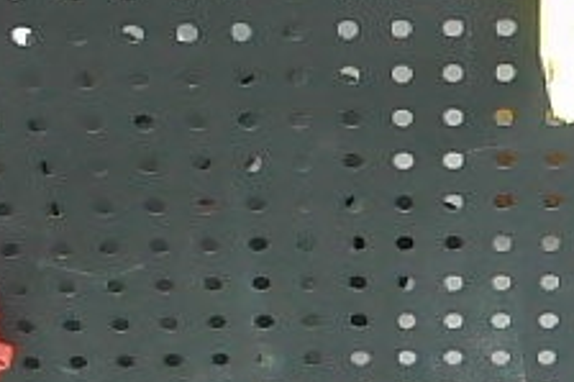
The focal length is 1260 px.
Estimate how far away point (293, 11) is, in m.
0.373
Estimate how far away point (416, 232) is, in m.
0.407
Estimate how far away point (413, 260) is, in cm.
41.2
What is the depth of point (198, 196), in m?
0.400
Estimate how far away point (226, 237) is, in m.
0.408
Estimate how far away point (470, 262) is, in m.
0.412
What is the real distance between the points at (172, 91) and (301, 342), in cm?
10.4
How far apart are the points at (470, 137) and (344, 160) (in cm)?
4.0
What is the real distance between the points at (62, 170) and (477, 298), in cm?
14.0
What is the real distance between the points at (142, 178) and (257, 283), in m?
0.054
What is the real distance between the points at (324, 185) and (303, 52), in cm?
4.8
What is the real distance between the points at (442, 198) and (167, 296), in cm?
9.8
